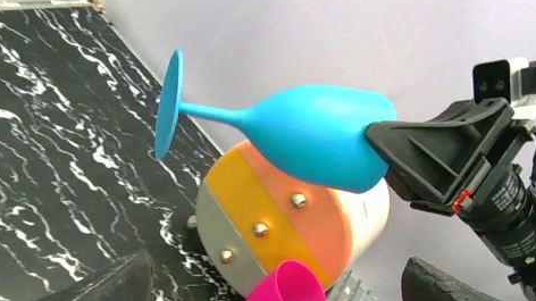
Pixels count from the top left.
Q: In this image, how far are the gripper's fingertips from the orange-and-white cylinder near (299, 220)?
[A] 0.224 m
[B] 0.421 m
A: B
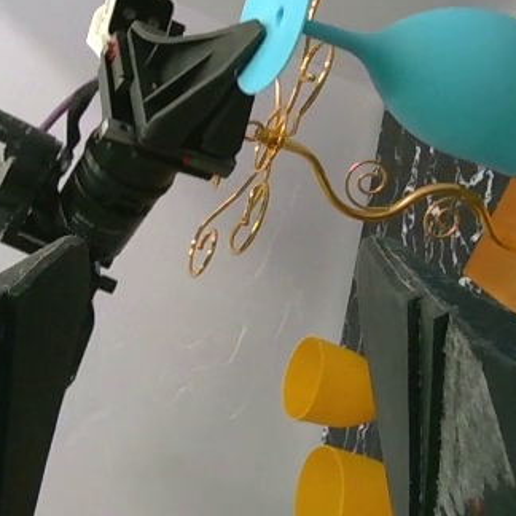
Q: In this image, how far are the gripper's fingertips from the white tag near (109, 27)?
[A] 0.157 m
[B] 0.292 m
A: B
